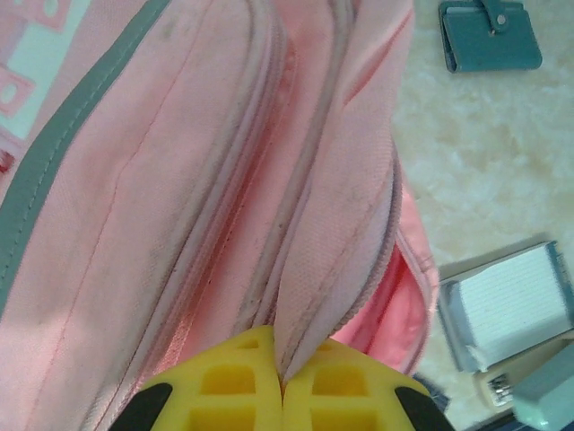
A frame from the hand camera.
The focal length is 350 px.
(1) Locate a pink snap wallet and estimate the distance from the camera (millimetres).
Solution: I can't spot any pink snap wallet.
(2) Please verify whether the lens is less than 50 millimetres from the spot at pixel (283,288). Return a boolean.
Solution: False
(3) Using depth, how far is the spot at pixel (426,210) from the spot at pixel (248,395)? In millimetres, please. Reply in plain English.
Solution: The actual distance between the spot at pixel (426,210) and the spot at pixel (248,395) is close to 343 millimetres.
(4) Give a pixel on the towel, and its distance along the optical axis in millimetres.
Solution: I'd need a view that shows the towel, and this one doesn't.
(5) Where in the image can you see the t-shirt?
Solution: The camera can't see the t-shirt from here.
